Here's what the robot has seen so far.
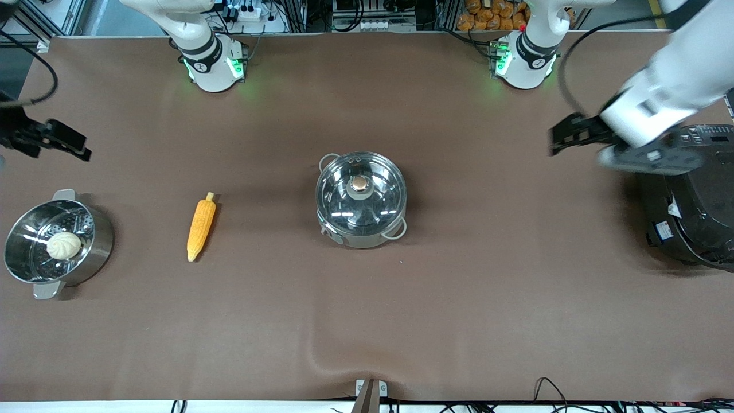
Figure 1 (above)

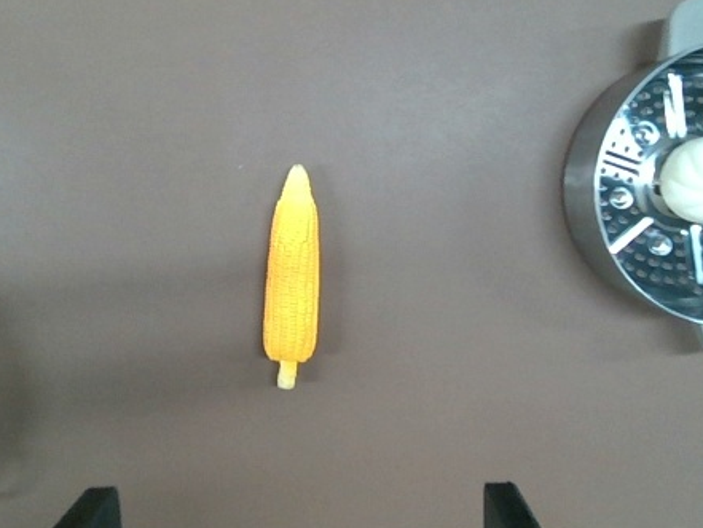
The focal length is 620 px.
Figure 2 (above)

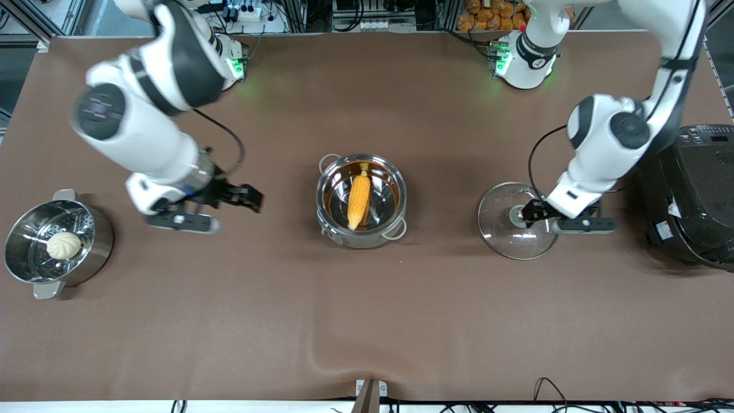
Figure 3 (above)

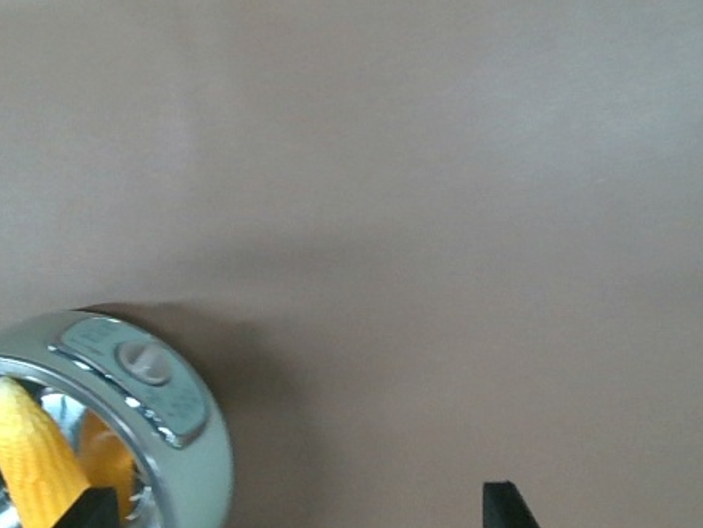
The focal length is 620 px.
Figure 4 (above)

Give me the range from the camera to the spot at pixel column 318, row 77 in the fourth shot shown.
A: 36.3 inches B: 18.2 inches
B
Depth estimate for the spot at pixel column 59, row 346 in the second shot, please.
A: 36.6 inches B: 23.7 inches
B
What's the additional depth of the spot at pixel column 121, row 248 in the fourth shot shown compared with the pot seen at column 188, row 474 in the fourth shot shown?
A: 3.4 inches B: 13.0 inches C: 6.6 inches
A
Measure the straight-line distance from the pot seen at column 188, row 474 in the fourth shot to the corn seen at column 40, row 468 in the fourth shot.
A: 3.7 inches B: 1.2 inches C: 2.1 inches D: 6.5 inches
A
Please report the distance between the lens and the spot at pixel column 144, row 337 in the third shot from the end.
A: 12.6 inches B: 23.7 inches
B
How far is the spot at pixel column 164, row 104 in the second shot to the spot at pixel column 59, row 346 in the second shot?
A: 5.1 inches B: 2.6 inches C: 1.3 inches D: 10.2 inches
D
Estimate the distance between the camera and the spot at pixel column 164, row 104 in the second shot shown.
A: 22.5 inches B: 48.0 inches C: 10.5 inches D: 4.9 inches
A
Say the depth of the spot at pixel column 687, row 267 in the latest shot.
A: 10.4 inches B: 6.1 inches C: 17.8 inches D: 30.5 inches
C
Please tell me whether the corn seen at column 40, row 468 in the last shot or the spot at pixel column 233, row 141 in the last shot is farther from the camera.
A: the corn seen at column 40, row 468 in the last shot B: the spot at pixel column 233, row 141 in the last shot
B
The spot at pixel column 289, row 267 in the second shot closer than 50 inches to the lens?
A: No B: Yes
B
